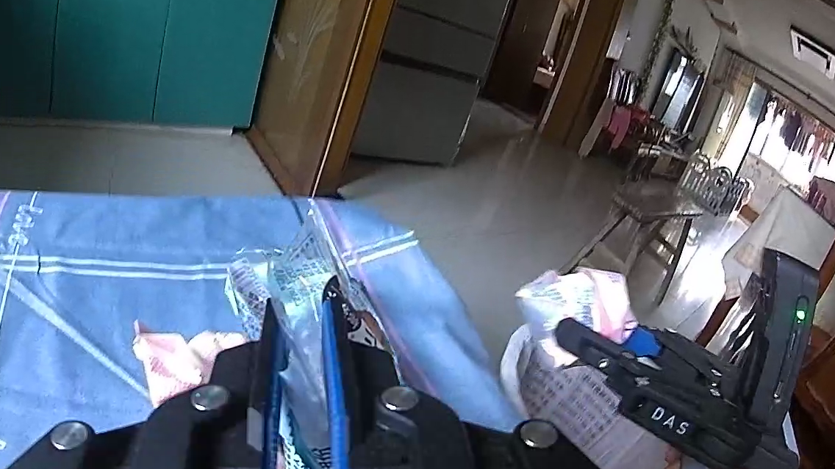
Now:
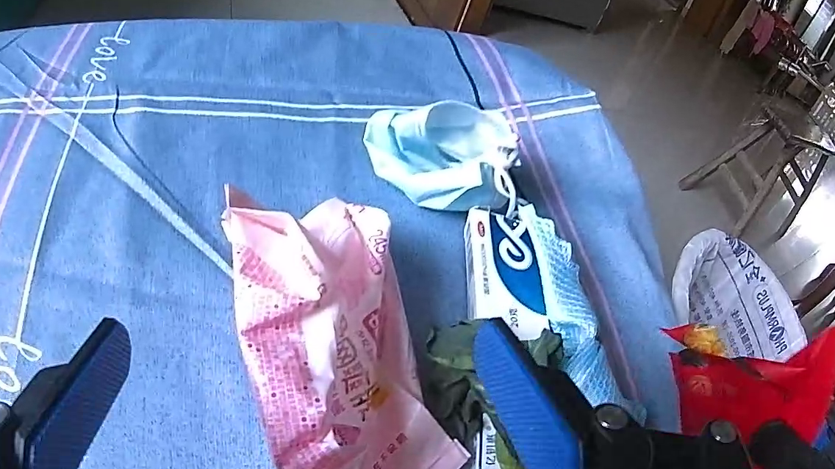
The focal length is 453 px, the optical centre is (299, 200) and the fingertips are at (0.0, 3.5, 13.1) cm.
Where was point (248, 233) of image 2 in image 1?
[153, 349]
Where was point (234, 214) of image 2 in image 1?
[142, 338]
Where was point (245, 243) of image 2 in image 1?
[152, 353]
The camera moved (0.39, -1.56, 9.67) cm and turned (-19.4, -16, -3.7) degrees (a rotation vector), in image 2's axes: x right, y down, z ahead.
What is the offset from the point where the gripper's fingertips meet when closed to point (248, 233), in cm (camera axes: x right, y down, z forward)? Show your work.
Same point in image 1: (153, 349)
Lens distortion: too large to triangulate
Depth: about 14.6 cm
Right of the camera = (x - centre x) * depth / focal length = (248 - 299) * 14.6 / 453 = -1.6 cm
Down from the camera = (y - centre y) * depth / focal length = (233 - 200) * 14.6 / 453 = 1.1 cm
Offset = (right, down, depth) - fingertips = (-1.6, 1.1, 14.6) - (0.0, 3.5, 13.1) = (-1.6, -2.4, 1.5) cm
Between the fingers? no
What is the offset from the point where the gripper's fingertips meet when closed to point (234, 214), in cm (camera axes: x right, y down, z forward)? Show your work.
Same point in image 1: (142, 338)
Lens distortion: too large to triangulate
Depth: about 15.3 cm
Right of the camera = (x - centre x) * depth / focal length = (234 - 299) * 15.3 / 453 = -2.2 cm
Down from the camera = (y - centre y) * depth / focal length = (214 - 200) * 15.3 / 453 = 0.5 cm
Offset = (right, down, depth) - fingertips = (-2.2, 0.5, 15.3) - (0.0, 3.5, 13.1) = (-2.2, -3.0, 2.2) cm
Between the fingers? no
